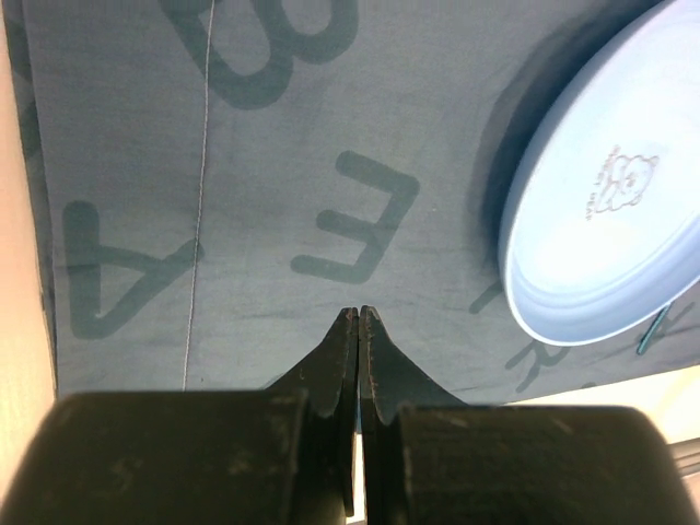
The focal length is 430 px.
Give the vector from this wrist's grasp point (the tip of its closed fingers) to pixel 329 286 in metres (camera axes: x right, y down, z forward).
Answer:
(-0.013, -0.009, 0.050)

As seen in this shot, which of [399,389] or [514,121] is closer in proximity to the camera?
[399,389]

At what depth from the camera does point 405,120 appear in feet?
0.554

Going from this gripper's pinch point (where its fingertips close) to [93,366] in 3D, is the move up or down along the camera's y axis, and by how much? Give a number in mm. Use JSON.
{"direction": "down", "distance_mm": 24}

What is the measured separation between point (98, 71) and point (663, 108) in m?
0.252

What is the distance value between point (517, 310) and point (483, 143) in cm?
8.9

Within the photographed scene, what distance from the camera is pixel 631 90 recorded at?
0.659 ft

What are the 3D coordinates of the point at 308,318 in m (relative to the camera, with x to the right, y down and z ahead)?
(-0.022, 0.027, 0.204)

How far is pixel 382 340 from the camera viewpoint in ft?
0.366

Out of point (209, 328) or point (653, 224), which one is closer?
point (209, 328)

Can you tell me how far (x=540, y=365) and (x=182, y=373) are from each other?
0.814ft

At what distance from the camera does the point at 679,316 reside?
364 mm

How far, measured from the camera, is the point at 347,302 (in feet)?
0.685

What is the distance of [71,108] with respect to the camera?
12.6cm

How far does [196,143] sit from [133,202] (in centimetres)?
3.0

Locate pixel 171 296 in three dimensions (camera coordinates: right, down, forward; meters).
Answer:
(-0.074, 0.014, 0.171)

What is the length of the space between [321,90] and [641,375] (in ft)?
1.346

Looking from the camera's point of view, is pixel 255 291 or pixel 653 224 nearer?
pixel 255 291

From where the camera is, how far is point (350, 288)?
0.205m

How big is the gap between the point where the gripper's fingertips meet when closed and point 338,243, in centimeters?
4.9

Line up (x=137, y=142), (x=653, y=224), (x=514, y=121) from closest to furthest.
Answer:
(x=137, y=142)
(x=514, y=121)
(x=653, y=224)

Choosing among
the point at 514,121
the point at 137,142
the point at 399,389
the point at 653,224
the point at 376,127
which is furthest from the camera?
the point at 653,224

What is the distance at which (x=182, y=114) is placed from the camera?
13.8cm

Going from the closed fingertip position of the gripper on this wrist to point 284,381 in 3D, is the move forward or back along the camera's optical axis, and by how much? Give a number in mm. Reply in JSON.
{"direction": "back", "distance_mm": 62}

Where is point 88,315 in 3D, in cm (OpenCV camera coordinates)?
(-10.2, 2.0, 16.2)

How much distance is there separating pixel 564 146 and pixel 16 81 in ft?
0.702

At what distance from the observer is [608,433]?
32 mm
